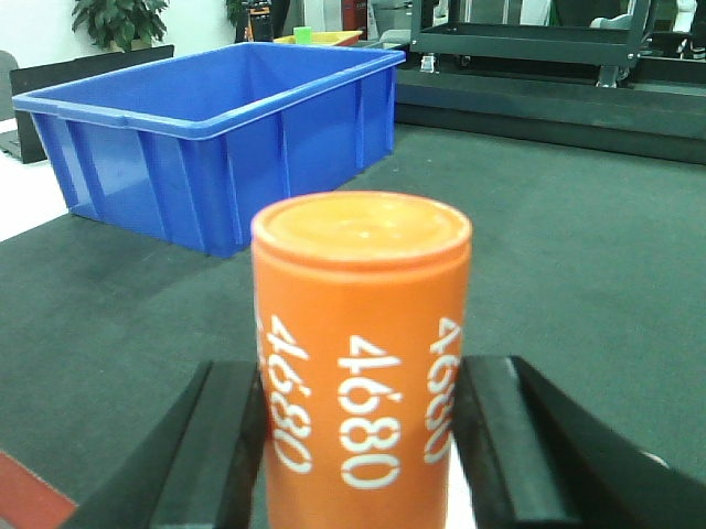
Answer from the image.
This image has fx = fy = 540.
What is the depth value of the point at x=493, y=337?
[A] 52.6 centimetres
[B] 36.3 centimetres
[A]
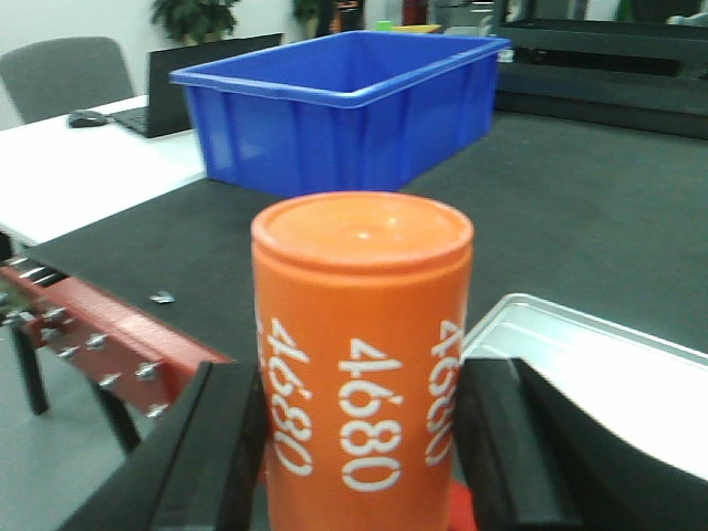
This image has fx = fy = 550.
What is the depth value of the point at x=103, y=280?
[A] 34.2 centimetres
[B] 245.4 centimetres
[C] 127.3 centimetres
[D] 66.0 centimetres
[D]
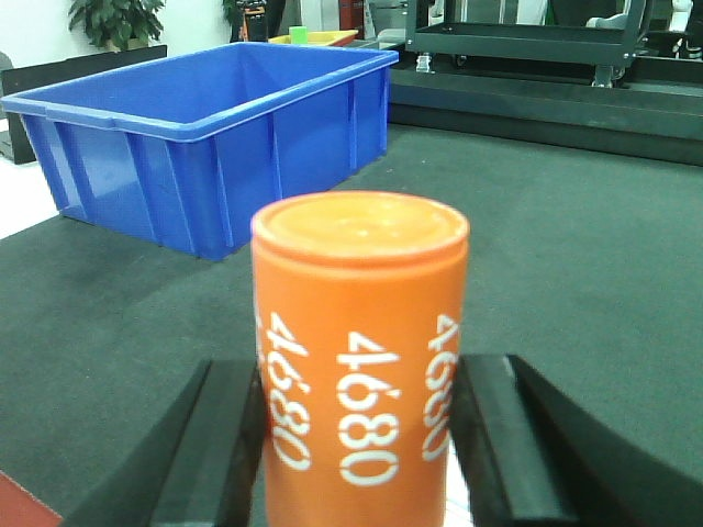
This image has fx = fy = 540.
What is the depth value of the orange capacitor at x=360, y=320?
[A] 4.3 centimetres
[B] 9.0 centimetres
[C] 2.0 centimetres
[B]
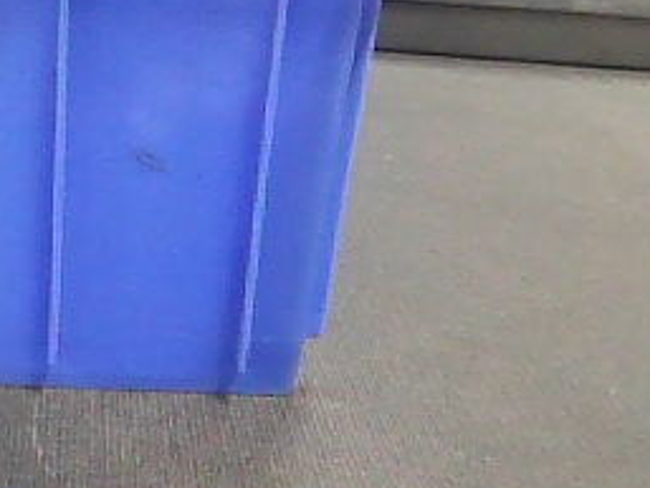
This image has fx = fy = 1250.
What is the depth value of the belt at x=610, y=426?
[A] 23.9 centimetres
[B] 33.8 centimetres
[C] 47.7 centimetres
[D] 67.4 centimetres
[C]
